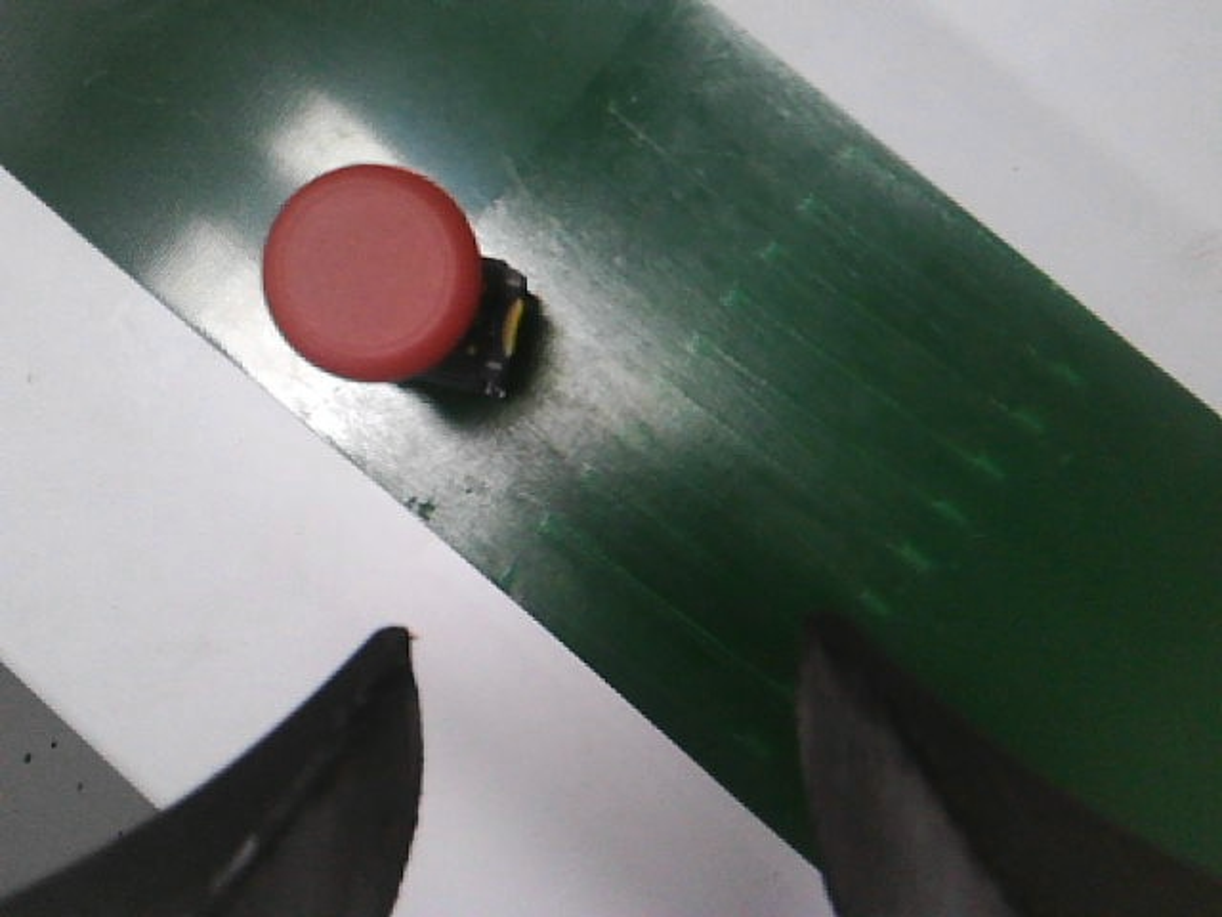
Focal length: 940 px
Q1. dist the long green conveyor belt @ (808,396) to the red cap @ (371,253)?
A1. approximately 11cm

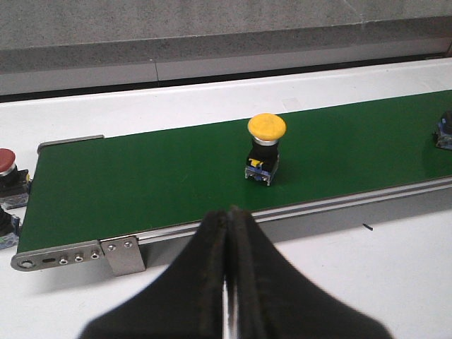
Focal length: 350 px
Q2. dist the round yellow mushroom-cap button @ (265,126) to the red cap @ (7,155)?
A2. approximately 30cm

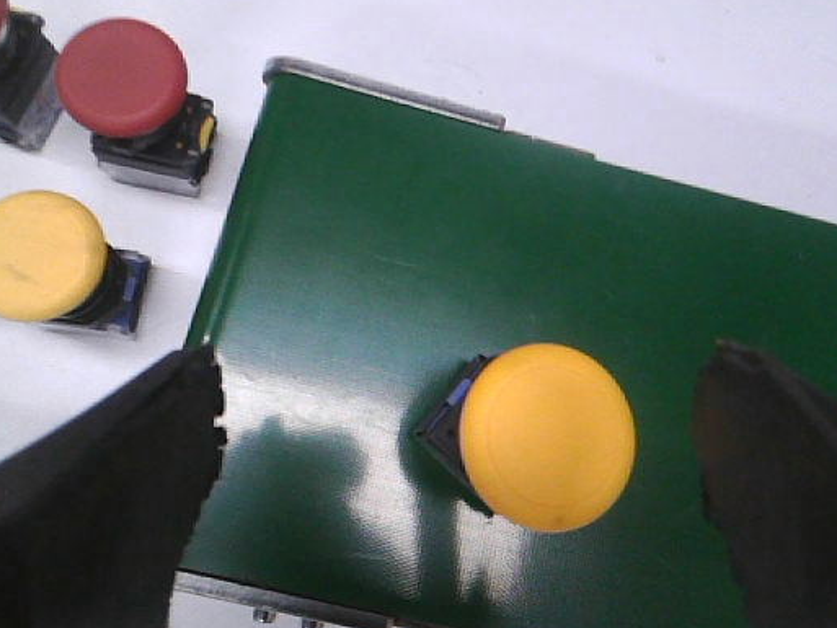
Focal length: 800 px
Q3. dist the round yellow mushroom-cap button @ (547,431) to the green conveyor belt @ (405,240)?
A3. approximately 9cm

